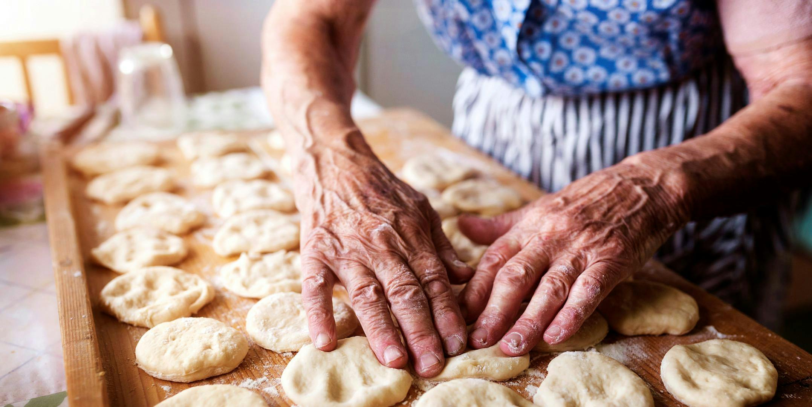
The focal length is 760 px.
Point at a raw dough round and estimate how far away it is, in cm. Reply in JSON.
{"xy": [155, 296], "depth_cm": 51.3}
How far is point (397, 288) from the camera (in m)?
0.44
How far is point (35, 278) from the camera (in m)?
0.57
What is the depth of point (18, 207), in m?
0.68
